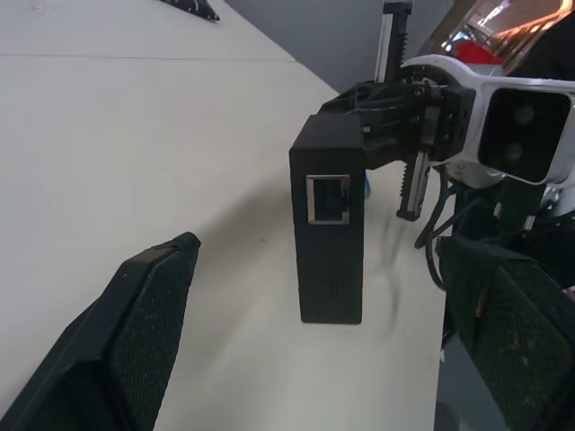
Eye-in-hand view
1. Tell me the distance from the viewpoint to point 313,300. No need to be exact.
Approximately 12 centimeters.
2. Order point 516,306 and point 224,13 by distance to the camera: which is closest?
Looks like point 516,306.
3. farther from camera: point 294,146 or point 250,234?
Point 250,234 is the farther one.
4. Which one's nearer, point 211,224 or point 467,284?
I'd say point 467,284.
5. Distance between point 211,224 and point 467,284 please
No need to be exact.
Roughly 18 centimeters.
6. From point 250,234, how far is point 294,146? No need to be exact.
Estimated: 15 centimeters.
